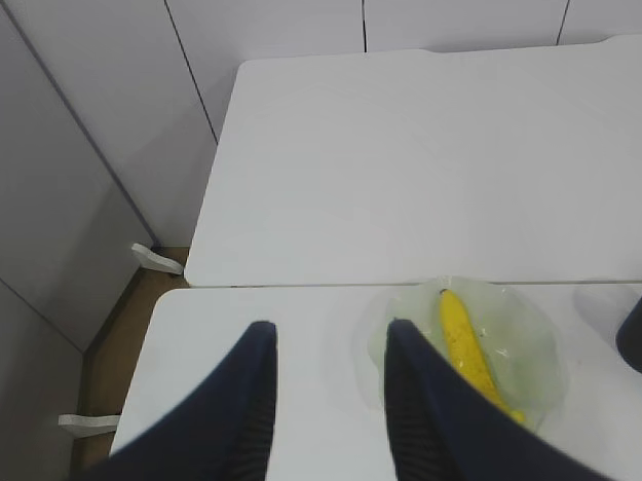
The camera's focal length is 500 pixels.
Question: Range to the surface at (275,258), in inches? Number only.
Answer: 30.6

Question: Determine the distance from the surface at (324,35) to the surface at (12,323). In inches, please. Number only.
Answer: 37.3

Question: What's the distance to the surface at (117,357) from the camera position, in inches? Number only.
Answer: 57.2

